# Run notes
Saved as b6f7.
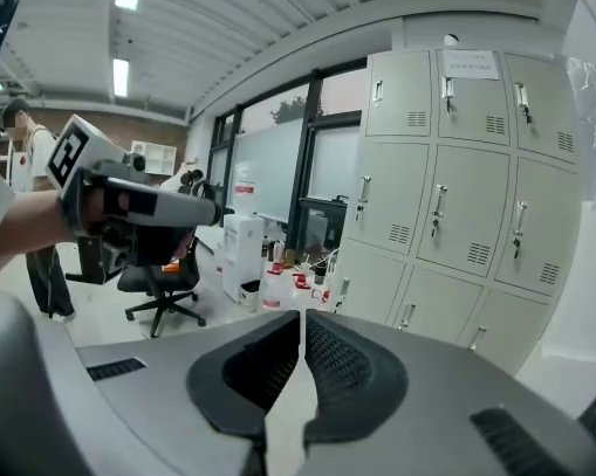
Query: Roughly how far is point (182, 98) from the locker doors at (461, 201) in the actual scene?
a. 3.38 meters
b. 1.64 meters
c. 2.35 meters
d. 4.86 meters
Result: d.
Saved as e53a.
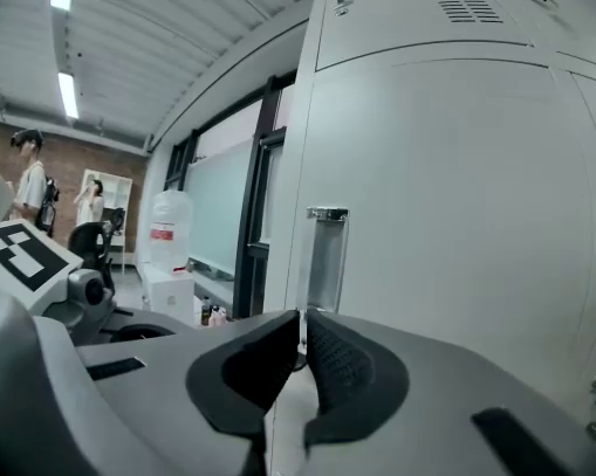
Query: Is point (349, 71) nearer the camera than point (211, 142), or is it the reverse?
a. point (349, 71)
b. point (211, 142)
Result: a.
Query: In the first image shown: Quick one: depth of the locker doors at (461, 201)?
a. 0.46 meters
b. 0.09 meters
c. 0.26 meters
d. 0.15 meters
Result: a.
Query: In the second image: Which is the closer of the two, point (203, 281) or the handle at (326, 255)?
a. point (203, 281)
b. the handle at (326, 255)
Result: b.
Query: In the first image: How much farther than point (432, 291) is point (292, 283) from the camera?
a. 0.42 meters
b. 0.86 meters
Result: b.
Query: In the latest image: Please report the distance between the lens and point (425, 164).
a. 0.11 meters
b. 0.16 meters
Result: a.
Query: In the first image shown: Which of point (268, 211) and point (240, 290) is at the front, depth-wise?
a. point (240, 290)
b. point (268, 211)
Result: a.
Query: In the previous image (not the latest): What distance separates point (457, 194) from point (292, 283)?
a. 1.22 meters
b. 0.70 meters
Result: a.
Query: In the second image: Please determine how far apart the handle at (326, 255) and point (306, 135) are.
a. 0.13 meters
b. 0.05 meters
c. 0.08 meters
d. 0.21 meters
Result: a.
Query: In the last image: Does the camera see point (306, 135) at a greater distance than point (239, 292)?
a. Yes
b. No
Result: b.
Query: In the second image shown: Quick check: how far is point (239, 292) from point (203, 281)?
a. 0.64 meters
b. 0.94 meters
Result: b.
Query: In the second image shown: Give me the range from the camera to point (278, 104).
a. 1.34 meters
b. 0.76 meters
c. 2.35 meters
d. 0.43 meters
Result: a.
